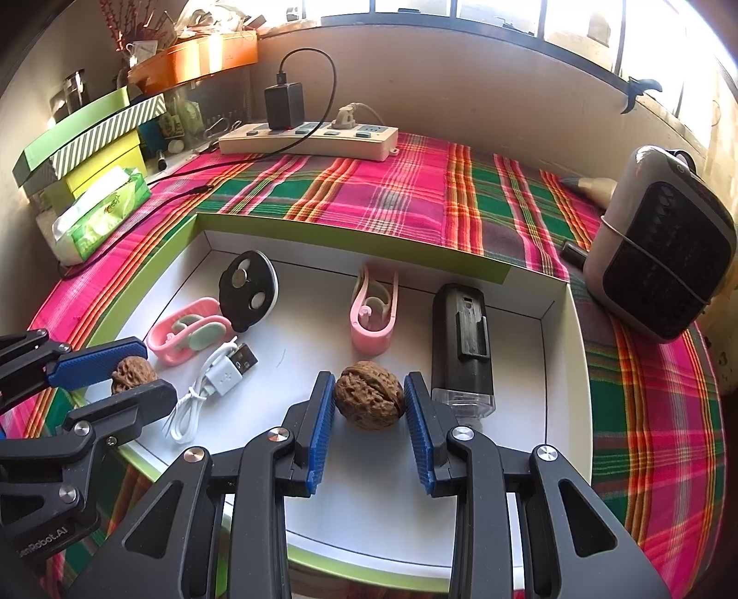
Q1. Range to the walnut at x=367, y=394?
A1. 10 cm.

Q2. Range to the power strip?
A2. 28 cm.

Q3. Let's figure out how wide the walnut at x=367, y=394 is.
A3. 3 cm.

